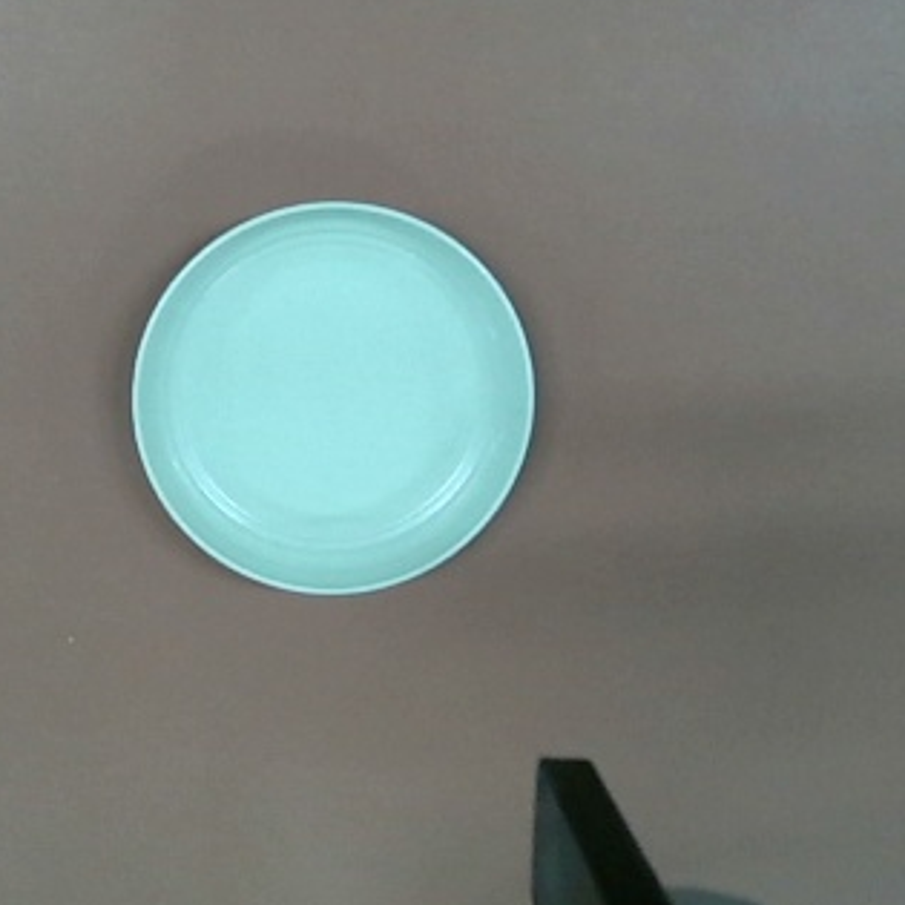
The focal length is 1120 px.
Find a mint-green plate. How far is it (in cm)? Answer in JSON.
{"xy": [331, 386], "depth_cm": 56.8}
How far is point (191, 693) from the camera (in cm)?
60.4
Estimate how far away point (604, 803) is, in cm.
13.1
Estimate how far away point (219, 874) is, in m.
0.624
